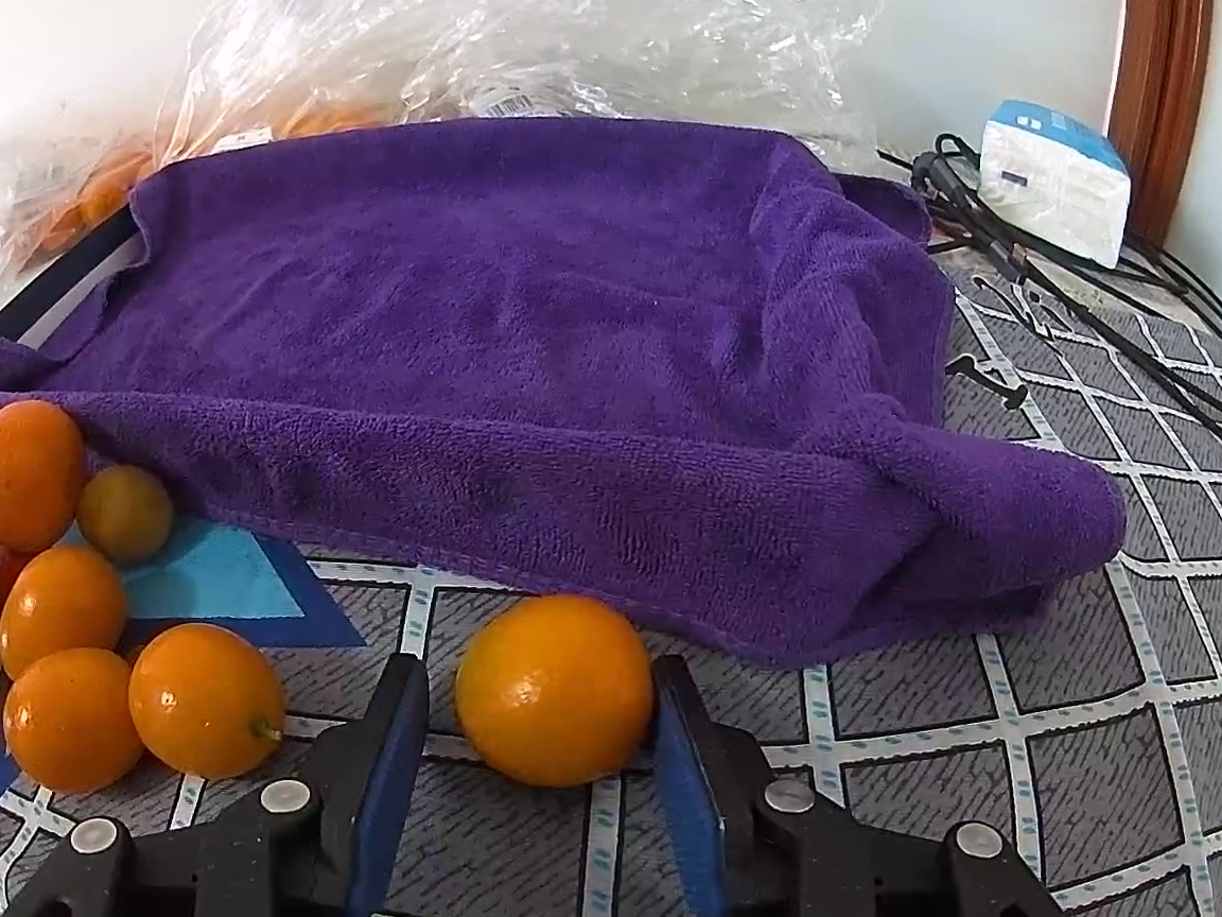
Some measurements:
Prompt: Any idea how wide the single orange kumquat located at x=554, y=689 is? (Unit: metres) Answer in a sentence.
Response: The single orange kumquat located at x=554, y=689 has a width of 0.034 meters.

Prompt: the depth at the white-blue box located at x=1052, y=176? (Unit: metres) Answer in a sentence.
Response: The distance between the lens and the white-blue box located at x=1052, y=176 is 0.222 meters.

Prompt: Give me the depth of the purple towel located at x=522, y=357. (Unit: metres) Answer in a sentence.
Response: Looking through the camera, the purple towel located at x=522, y=357 is about 0.186 meters away.

